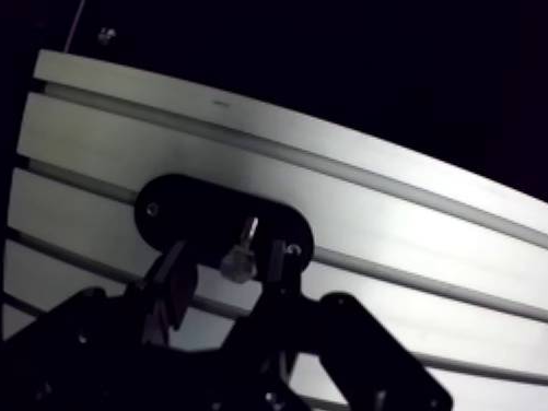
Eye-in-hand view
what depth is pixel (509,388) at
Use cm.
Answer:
The camera is separated from pixel (509,388) by 25.2cm.
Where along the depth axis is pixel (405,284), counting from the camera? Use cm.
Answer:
The estimated depth of pixel (405,284) from the camera is 24.5cm.
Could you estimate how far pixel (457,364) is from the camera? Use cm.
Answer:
The estimated depth of pixel (457,364) from the camera is 25.7cm.
